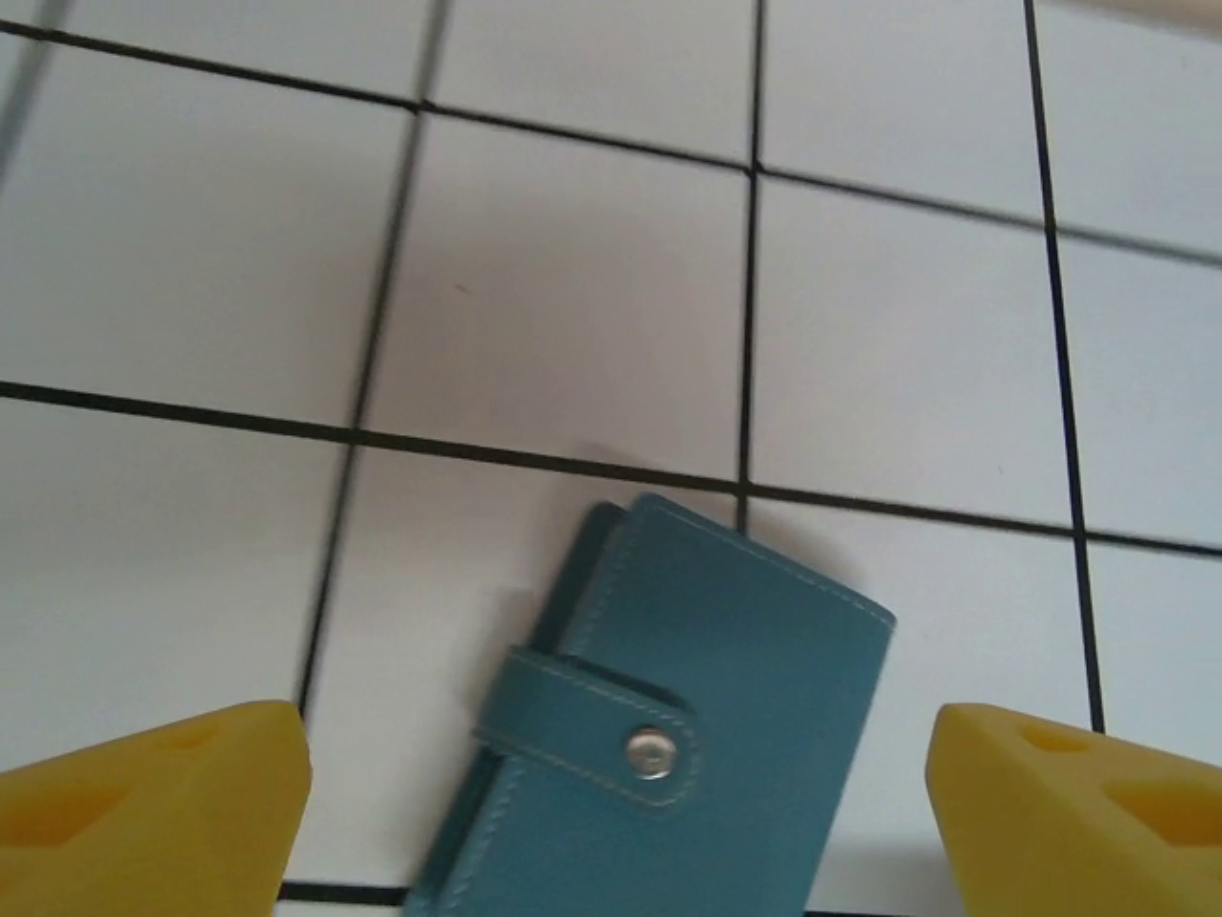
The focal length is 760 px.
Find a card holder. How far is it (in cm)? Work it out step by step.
Position in the image: (669, 734)
Edge pixels: (491, 690), (831, 822)
Apparent size = √((831 − 491)² + (822 − 690)²) = 365 px
Actual size ≈ 7.8 cm
Distance from the camera = focal length × actual size / apparent size = 760 × 7.8 / 365 = 16.2 cm
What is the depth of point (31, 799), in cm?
7.1
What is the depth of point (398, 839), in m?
0.16
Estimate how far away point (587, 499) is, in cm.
19.0
